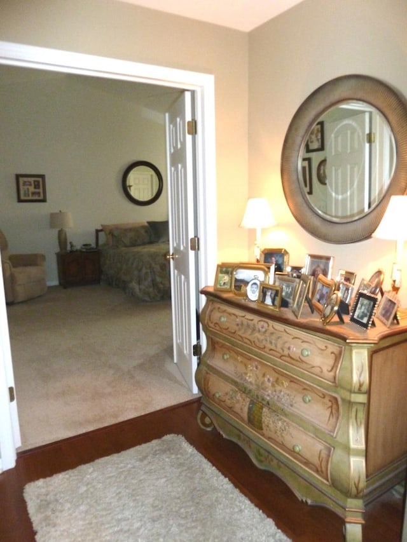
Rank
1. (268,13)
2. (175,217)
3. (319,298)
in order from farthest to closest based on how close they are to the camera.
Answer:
1. (175,217)
2. (268,13)
3. (319,298)

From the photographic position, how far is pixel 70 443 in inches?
90.7

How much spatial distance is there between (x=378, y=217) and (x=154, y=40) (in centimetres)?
158

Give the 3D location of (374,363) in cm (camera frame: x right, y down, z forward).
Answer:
(66, 36, 154)

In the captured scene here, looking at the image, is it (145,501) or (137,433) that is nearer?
(145,501)

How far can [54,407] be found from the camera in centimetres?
271

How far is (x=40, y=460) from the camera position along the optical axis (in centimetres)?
216

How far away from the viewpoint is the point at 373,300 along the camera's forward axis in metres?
1.53

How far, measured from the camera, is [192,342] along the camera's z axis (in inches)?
109

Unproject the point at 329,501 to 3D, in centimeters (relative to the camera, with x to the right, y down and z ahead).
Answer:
(51, 95, 162)

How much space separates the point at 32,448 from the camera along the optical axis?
2254 millimetres

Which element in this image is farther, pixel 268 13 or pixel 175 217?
pixel 175 217

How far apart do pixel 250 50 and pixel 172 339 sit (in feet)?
8.51

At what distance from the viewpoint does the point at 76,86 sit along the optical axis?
6.44 metres

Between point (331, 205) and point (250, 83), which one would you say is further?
point (250, 83)

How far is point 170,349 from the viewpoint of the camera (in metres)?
3.69

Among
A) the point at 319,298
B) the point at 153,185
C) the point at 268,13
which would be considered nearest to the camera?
the point at 319,298

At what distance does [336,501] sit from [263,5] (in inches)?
97.9

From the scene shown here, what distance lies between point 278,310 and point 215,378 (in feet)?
2.09

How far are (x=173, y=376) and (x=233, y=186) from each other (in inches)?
60.5

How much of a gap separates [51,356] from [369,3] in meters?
3.46

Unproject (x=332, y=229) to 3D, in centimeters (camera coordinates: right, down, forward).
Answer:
(68, -22, 210)

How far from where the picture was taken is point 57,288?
6453 mm
